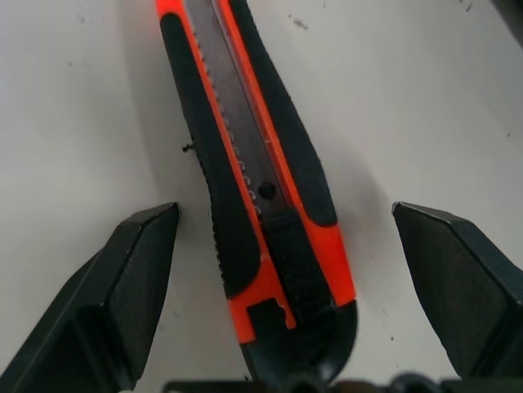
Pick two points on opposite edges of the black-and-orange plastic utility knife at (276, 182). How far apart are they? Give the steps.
Physical size ~ 3.4 cm
Edge pixels: (210, 199), (323, 171)
Apparent size = sqrt((323 - 210)**2 + (199 - 171)**2) = 116 px
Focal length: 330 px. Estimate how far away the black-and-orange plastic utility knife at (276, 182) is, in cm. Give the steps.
Depth = focal length * physical size / apparent size = 330 * 3.4 / 116 = 9.7 cm
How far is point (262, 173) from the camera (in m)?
0.09
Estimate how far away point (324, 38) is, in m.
0.12
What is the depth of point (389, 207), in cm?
11.1
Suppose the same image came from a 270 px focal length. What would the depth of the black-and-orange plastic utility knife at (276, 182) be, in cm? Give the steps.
Depth = focal length * physical size / apparent size = 270 * 3.4 / 116 = 7.9 cm
